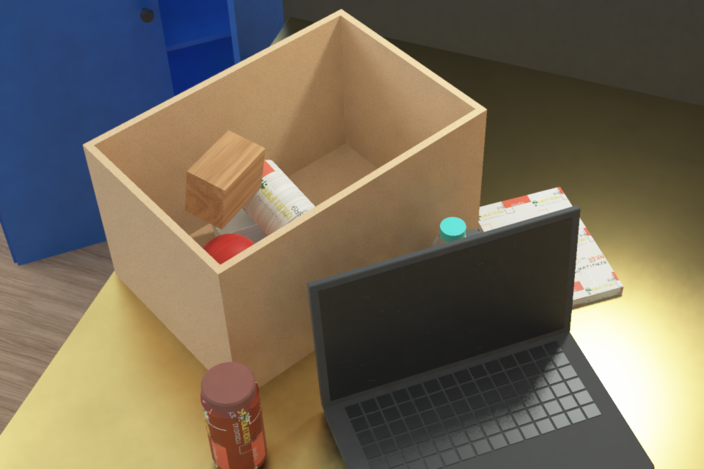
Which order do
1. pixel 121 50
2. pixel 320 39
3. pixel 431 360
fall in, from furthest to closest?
pixel 121 50 → pixel 320 39 → pixel 431 360

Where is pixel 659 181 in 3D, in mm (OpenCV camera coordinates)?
(411, -71, 1591)

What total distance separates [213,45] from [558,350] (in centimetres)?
166.5

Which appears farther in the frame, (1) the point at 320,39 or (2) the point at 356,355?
(1) the point at 320,39

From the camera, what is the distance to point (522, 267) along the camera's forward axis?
1.308 meters

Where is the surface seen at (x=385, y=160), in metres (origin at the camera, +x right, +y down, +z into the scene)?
(0.044, -0.099, 1.589)

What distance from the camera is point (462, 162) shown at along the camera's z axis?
139.4cm

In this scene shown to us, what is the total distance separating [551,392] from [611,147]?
17.28 inches

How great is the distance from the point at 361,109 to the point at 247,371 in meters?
0.478

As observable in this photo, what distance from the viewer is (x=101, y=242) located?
2738mm

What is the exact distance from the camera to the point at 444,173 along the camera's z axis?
1.381m

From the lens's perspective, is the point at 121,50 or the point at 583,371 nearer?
the point at 583,371

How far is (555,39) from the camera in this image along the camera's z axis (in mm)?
1707

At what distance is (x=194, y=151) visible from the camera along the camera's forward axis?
57.35 inches

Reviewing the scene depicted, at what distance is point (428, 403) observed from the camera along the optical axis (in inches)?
52.67

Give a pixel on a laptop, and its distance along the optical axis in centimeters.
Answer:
[466,358], 137.0 centimeters

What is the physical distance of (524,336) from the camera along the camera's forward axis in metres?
1.382

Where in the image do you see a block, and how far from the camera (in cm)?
[224,179], 133.1 cm

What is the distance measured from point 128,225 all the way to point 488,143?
21.40 inches
